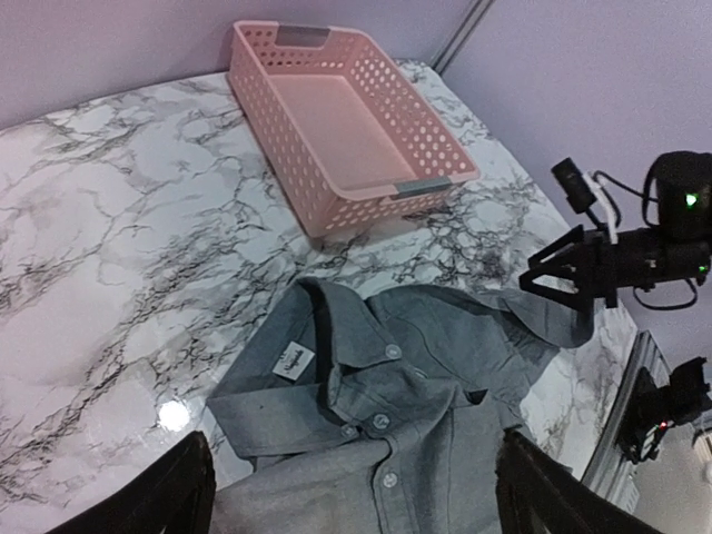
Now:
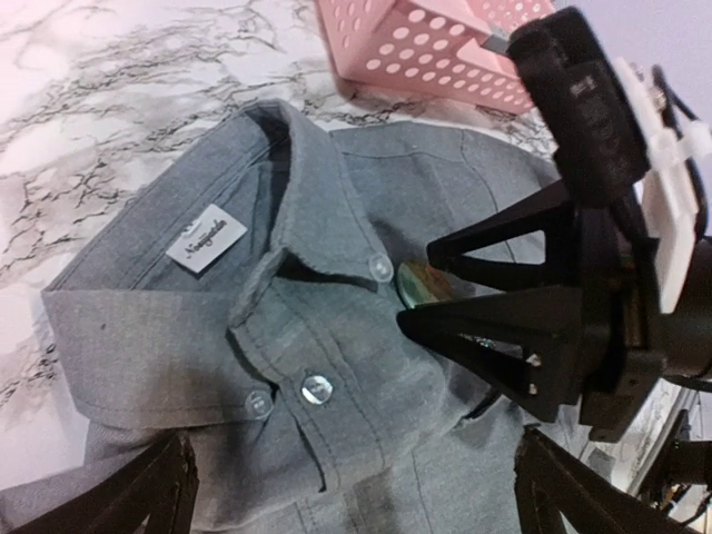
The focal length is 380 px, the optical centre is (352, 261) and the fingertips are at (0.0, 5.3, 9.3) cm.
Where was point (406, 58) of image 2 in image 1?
[349, 216]
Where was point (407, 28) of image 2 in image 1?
[346, 205]
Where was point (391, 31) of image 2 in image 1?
[337, 210]
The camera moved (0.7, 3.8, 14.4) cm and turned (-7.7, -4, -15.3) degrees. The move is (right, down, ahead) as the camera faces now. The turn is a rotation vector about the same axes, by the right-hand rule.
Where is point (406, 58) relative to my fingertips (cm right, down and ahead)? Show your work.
Match in image 1: (349, 216)
Lens distortion: too large to triangulate
Depth by eye ≈ 20.9 cm
Right of the camera ≈ 3.3 cm
Down from the camera ≈ -12.5 cm
Offset = (right, down, depth) − fingertips = (3.3, -12.5, 20.9) − (0.0, 5.3, 9.3) = (3.3, -17.8, 11.6) cm
Between the fingers? no
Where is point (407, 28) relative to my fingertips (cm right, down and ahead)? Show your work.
Match in image 1: (346, 205)
Lens distortion: too large to triangulate
Depth by eye ≈ 18.1 cm
Right of the camera ≈ 3.0 cm
Down from the camera ≈ -12.8 cm
Offset = (right, down, depth) − fingertips = (3.0, -12.8, 18.1) − (0.0, 5.3, 9.3) = (3.0, -18.1, 8.8) cm
Between the fingers? no
